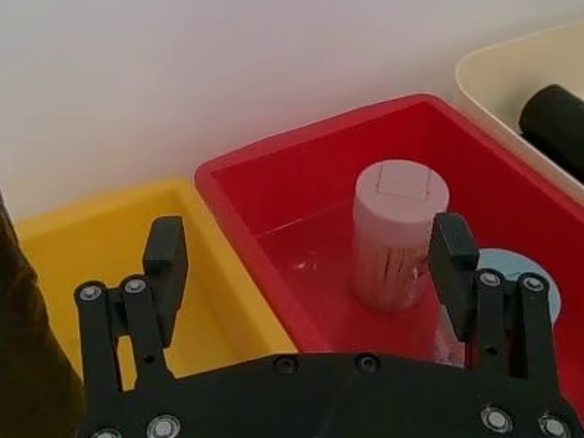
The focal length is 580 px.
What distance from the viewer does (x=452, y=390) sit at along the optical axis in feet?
0.374

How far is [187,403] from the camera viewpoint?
11.2 centimetres

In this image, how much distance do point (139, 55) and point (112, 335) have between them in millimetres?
231

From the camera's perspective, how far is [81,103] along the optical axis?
33.2 centimetres

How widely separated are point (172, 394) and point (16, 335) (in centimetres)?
13.0

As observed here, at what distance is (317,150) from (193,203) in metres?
0.099

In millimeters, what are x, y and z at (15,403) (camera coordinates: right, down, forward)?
(-109, 73, 234)

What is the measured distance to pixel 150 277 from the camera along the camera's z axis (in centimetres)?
15.9

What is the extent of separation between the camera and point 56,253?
1.106 ft

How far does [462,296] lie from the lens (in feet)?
0.502

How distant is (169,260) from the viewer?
0.524 feet

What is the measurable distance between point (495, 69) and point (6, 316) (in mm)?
411

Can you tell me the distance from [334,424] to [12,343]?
0.508 ft

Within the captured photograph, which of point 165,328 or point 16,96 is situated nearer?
point 165,328

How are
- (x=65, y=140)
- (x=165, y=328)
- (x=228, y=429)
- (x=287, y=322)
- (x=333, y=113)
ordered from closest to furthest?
1. (x=228, y=429)
2. (x=165, y=328)
3. (x=287, y=322)
4. (x=65, y=140)
5. (x=333, y=113)

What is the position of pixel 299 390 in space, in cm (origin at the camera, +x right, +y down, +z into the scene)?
(0.1, 3.3, 11.4)

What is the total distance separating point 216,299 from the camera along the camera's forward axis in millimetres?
339

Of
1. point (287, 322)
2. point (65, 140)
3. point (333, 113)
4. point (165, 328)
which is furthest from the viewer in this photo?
point (333, 113)

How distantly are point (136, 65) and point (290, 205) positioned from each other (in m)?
0.141

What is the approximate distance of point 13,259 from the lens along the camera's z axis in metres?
0.209

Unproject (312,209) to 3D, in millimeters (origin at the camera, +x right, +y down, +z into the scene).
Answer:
(15, -7, 423)

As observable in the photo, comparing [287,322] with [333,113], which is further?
[333,113]

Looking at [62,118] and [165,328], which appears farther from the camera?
[62,118]
